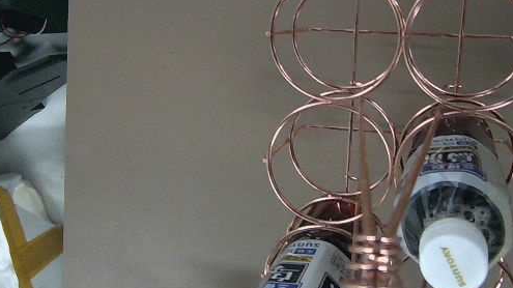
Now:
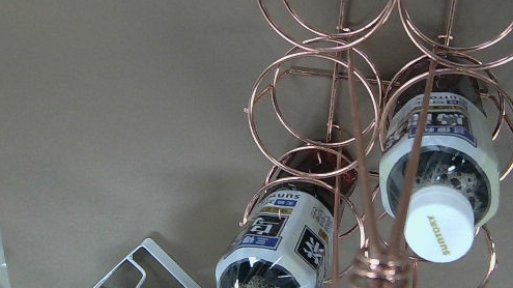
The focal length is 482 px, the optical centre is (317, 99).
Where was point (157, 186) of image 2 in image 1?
[197, 277]
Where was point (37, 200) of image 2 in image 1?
[99, 272]
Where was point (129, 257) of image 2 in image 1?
out of view
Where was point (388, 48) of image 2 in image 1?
hidden
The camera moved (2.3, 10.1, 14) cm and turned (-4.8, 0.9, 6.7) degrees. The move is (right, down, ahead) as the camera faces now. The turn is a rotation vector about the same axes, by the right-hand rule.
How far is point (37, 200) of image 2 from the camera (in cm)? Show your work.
Same point in image 1: (99, 272)
Lens distortion: small
Corrected for the turn = (99, 272) rotated by (4.8, -0.9, -6.7) degrees = (115, 253)
Parallax in x = 115 - 37 = 78 px
Pixels from centre = 115 - 317 = -202 px
Depth = (focal length · move right - pixels from centre · move ahead) / parallax = (482 · 2.3 - (-202) · 14) / 78 = (1108.6 - (-2828)) / 78 = 3936.6 / 78 = 50.5 cm
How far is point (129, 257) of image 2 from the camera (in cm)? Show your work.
Same point in image 1: out of view, so can't triangulate
Depth by eye ≈ 49.5 cm
